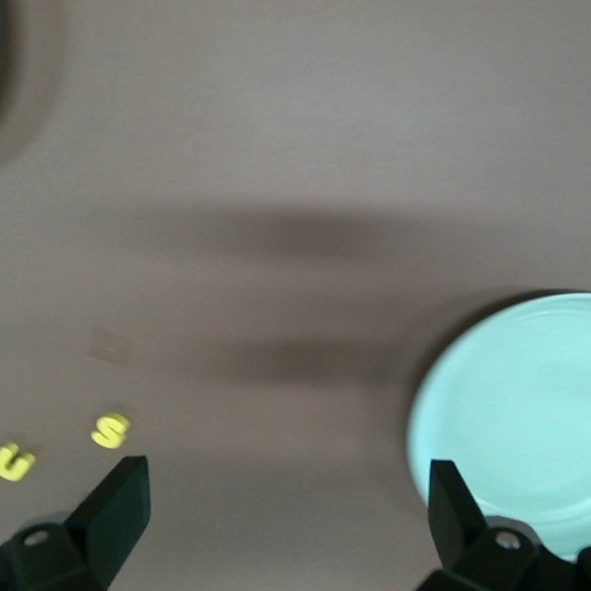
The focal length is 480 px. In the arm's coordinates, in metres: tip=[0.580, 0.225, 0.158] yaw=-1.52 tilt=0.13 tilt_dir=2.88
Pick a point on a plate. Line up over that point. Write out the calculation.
Plate: at (570, 405)
Where the gripper would land: (316, 328)
Offset right in the picture ≈ 0.176 m
Offset up in the picture ≈ -0.055 m
Picture right, in the arm's axes = (cos(yaw), sin(yaw)) = (cos(-1.52), sin(-1.52)) = (0.051, -0.999)
Picture up, in the arm's axes = (-sin(yaw), cos(yaw)) = (0.999, 0.051)
Move = offset right × picture right + offset up × picture up = 0.176 × (0.051, -0.999) + (-0.055) × (0.999, 0.051) = (-0.046, -0.179) m
Goal = tip + move = (0.580, 0.225) + (-0.046, -0.179) = (0.534, 0.046) m
Distance to move = √((-0.046)² + (-0.179)²) = 0.185 m
Lined up before the move (within 0.02 m)? 0.185 ≥ 0.02, so no
